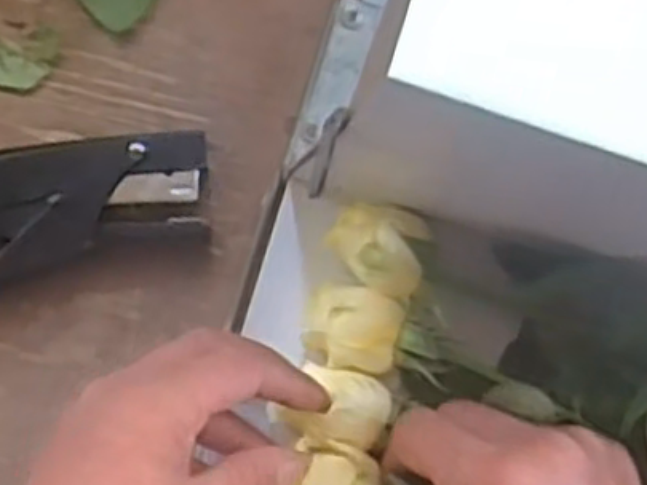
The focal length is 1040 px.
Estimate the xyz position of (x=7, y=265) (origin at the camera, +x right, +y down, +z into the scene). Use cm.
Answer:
(-13.9, 1.0, 45.2)

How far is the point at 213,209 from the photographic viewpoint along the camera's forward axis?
48.3cm

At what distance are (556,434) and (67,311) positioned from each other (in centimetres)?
22.7

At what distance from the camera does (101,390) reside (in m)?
0.380

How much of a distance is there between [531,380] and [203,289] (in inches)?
6.05

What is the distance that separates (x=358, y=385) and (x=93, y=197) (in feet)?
0.472

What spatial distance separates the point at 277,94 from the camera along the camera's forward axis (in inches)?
19.05

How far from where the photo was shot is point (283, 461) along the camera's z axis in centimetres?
41.5

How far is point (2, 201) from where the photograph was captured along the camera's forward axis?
0.453 metres

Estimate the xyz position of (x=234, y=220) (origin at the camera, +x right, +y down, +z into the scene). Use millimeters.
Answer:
(-42, -10, 483)

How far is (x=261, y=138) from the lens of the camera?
0.484 meters

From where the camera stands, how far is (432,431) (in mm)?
404

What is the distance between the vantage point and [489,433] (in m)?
0.393

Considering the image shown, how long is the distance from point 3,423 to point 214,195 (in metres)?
0.141

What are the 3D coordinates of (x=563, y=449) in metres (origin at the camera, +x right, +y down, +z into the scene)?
(0.087, 0.075, 0.381)

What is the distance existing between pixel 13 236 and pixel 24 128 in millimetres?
54

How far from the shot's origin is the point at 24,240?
45.1 cm

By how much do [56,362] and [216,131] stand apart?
0.425 ft
